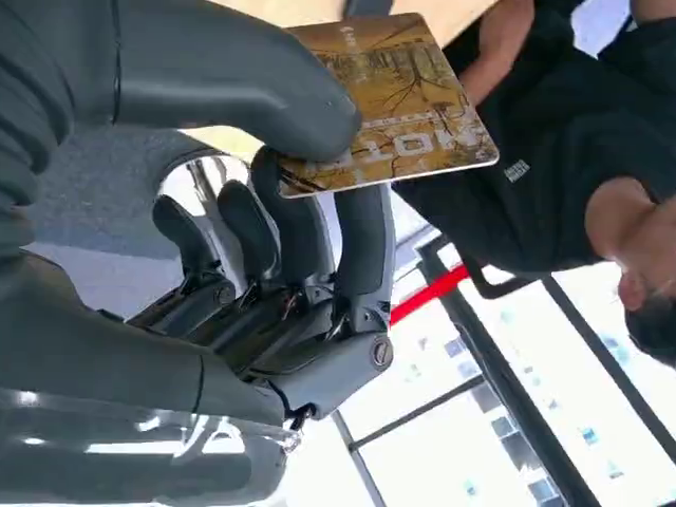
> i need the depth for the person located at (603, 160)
69.7 cm
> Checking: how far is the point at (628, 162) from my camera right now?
69.2 cm
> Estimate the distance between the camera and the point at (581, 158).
70.6 cm
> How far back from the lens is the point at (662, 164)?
69.9 cm
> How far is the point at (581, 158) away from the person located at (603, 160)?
3.0 cm
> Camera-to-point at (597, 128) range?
70.6 cm
